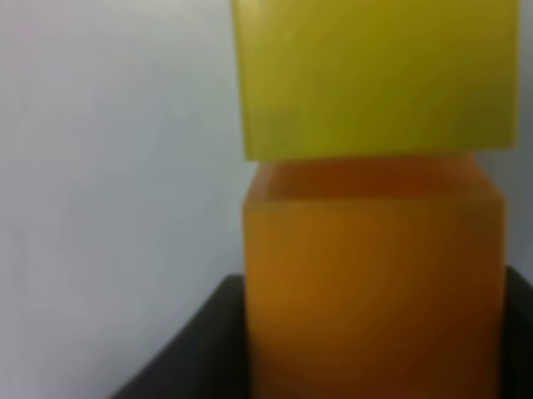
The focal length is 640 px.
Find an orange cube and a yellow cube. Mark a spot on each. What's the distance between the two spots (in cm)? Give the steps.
Orange cube: pixel (374, 283), depth: about 9.9 cm
Yellow cube: pixel (374, 17), depth: about 8.6 cm
Gap across the image: about 3.8 cm
Depth gap = 9.9 - 8.6 = 1.3 cm
Total distance = sqrt(gap across the image^2 + depth gap^2) = sqrt(3.8^2 + 1.3^2) = 4.0 cm
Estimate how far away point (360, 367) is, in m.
0.103
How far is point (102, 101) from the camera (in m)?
0.128
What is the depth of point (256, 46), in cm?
8.8
